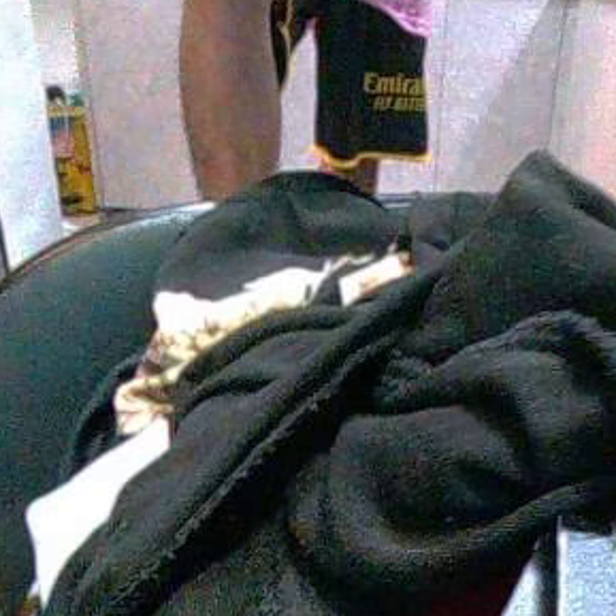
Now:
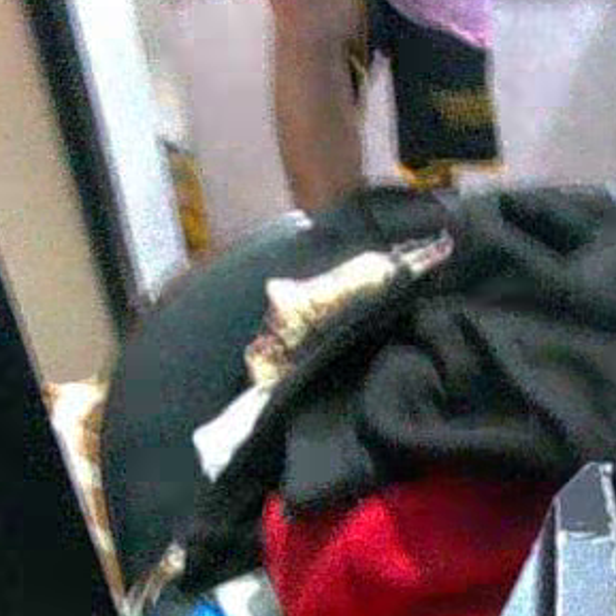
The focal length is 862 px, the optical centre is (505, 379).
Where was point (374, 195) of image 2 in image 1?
[292, 179]
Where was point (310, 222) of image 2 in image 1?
[212, 206]
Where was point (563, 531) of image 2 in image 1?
on the gripper
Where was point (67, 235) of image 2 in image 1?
out of view
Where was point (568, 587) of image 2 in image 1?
on the gripper
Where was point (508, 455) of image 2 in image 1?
out of view
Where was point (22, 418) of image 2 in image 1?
out of view
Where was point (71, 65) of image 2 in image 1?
out of view
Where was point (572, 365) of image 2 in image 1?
out of view
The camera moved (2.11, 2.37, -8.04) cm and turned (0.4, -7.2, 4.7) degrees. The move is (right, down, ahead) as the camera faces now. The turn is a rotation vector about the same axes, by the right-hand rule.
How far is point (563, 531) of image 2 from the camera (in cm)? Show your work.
Same point in image 1: it moves with the camera, so can't triangulate
Depth by eye: about 8.9 cm
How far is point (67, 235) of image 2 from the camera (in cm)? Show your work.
Same point in image 1: out of view, so can't triangulate
Depth by eye: about 93.3 cm
